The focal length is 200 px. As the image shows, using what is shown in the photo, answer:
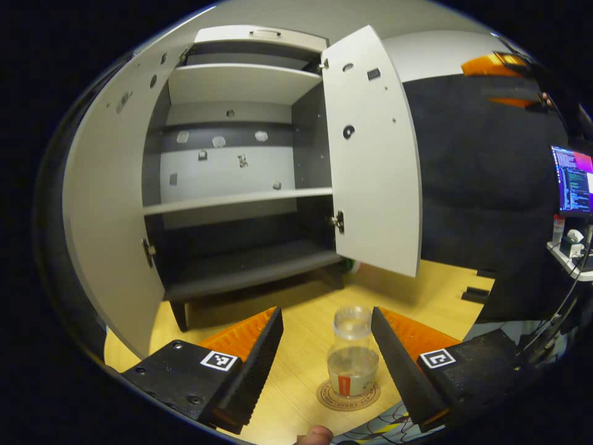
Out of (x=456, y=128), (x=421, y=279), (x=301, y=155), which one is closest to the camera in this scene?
(x=421, y=279)

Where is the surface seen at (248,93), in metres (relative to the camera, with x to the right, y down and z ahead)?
(-0.193, -0.513, 0.546)

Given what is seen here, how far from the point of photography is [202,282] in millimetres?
383

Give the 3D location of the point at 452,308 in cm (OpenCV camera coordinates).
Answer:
(35.7, 23.2, 31.4)

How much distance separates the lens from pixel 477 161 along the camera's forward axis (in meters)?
0.756

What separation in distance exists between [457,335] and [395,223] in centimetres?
30.2

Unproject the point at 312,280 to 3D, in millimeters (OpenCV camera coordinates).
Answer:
(48, 209, 595)

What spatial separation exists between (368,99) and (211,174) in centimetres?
51.2

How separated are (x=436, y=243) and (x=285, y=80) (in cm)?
114.4

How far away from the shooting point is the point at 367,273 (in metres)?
0.593

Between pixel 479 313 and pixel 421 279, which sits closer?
pixel 479 313

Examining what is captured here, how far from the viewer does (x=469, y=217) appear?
87.5 cm

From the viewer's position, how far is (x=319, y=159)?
546 millimetres

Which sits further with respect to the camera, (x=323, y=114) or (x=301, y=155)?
(x=301, y=155)

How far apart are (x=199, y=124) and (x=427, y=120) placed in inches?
49.63

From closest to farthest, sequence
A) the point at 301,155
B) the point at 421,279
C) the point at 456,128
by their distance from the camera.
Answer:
the point at 421,279 < the point at 301,155 < the point at 456,128

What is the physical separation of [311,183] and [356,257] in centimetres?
29.9

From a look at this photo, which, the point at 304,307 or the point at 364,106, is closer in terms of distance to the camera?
the point at 364,106

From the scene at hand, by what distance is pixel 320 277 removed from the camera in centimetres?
60.8

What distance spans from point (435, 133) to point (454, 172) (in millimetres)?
306

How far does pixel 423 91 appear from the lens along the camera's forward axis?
91.7cm

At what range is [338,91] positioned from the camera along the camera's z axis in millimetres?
408

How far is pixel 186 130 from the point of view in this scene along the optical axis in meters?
0.522
